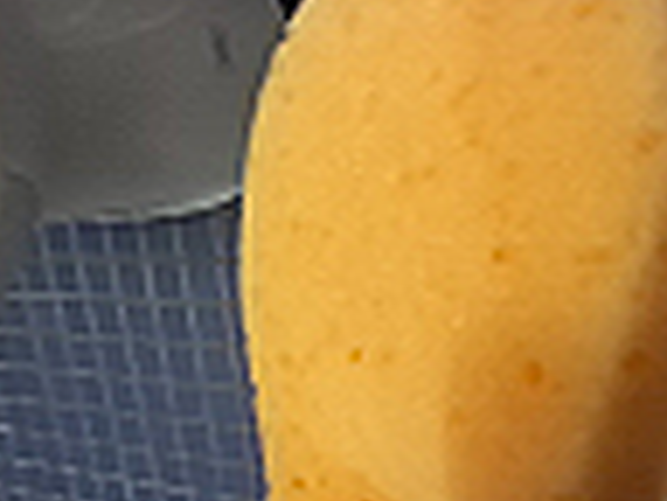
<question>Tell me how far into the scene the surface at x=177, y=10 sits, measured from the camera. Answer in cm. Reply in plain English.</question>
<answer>The depth is 45.1cm.</answer>
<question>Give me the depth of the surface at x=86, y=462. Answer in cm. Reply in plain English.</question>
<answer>It's 88.7cm away.</answer>
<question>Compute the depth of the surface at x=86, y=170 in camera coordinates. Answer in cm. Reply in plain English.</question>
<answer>40.5cm from the camera.</answer>
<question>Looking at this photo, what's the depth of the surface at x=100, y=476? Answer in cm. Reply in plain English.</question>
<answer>Somewhere near 88.3cm.</answer>
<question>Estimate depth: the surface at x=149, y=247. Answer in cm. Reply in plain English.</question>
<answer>73.1cm.</answer>
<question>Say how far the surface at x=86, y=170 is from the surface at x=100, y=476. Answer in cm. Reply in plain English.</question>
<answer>Close to 62.6cm.</answer>
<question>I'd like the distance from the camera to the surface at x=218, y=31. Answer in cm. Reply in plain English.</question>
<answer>I'd estimate 49.8cm.</answer>
